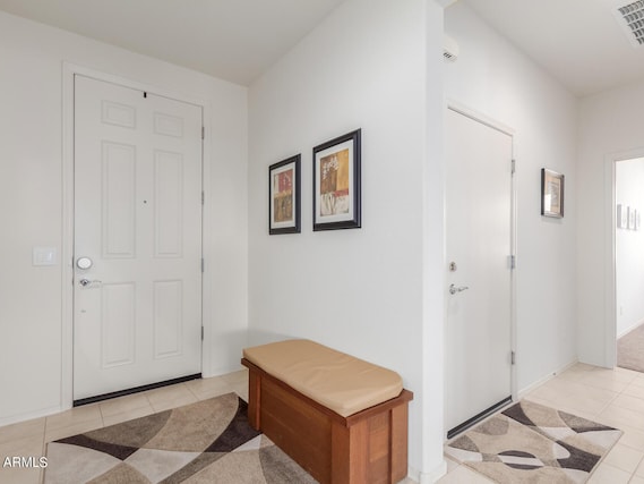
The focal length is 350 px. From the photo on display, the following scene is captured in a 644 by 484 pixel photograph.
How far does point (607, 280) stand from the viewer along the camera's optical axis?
131 inches

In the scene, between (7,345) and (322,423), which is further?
(7,345)

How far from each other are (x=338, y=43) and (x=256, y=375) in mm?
2162

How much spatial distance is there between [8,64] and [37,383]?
212cm

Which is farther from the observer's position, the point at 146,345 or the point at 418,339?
the point at 146,345

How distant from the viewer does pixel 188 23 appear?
244cm

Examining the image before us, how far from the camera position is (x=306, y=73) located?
2.59 meters

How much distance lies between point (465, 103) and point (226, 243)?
7.43 ft

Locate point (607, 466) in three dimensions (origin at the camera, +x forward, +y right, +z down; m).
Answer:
(1.82, 1.50, 1.18)

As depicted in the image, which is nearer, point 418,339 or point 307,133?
point 418,339

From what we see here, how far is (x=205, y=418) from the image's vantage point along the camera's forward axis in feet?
7.77

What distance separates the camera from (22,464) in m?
1.92

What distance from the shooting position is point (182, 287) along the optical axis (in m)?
3.06

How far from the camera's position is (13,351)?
2.36 meters

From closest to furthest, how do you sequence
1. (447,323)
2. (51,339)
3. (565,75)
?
(447,323), (51,339), (565,75)

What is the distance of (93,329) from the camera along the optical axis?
2666 millimetres

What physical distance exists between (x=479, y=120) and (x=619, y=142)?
2026 mm

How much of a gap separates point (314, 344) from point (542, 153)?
2.53m

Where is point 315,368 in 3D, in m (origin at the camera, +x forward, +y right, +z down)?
(1.89, -0.03, 0.68)

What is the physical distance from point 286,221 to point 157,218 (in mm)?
1083

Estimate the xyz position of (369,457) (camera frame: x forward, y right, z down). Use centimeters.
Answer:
(158, 21, 96)

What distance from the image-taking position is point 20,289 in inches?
93.8

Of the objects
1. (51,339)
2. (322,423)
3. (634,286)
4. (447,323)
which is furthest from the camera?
(634,286)
